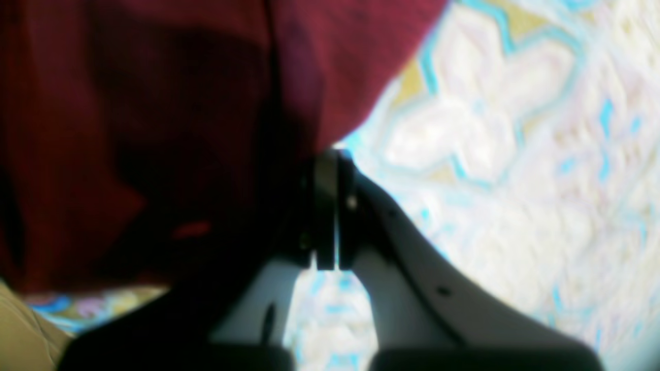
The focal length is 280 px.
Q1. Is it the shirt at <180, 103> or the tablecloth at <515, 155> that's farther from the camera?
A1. The tablecloth.

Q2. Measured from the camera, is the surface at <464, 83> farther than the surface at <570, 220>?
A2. No.

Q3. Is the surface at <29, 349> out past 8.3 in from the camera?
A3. No.

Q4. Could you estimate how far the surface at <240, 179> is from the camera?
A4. 4.2 in.

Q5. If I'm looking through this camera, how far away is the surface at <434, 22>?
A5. 4.0 in.

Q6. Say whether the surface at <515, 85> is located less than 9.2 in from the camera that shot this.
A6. Yes.

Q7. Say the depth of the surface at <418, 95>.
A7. 4.4 in.

